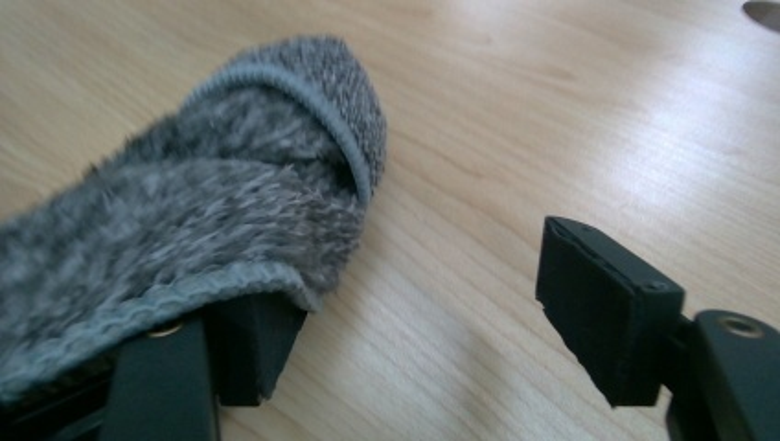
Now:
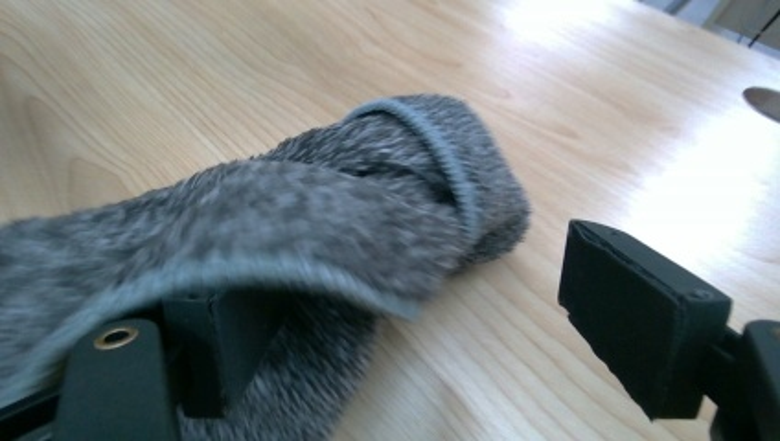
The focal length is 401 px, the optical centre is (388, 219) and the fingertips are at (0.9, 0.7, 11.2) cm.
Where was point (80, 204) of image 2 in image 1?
out of view
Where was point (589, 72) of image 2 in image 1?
[575, 5]
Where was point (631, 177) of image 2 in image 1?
[639, 115]
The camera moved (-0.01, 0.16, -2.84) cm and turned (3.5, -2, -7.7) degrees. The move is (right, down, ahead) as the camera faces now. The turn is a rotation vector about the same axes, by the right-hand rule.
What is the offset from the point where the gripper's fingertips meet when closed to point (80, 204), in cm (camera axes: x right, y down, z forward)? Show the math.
Same point in image 1: out of view, so can't triangulate
Estimated depth ≈ 17.3 cm
Right of the camera ≈ -13.5 cm
Down from the camera ≈ -0.7 cm
From the fingertips = (right, down, depth) - fingertips = (-13.5, -0.7, 17.3) - (0.9, 0.7, 11.2) = (-14.4, -1.4, 6.1) cm
If I closed now, would that point be between the fingertips? no
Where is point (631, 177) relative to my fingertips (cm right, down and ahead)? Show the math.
Same point in image 1: (639, 115)
Lens distortion: small
With the camera's turn undone = (639, 115) rotated by (-3.5, 2, 7.7) degrees = (666, 174)
Disparity in x = 666 - 631 = 35 px
Pixels from centre = 666 - 388 = 278 px
Depth = (focal length × move right - pixels from centre × move ahead) / disparity = (401 × (-0.01) - 278 × (-2.84)) / 35 = (-4.01 - (-789.52)) / 35 = 785.51 / 35 = 22.4 cm
Right of the camera = (x - centre x) × depth / focal length = (631 - 388) × 22.4 / 401 = 13.6 cm
Down from the camera = (y - centre y) × depth / focal length = (177 - 219) × 22.4 / 401 = -2.3 cm
From the fingertips = (right, down, depth) - fingertips = (13.6, -2.3, 22.4) - (0.9, 0.7, 11.2) = (12.7, -3.0, 11.2) cm
If I closed now, would that point be between the fingertips? no
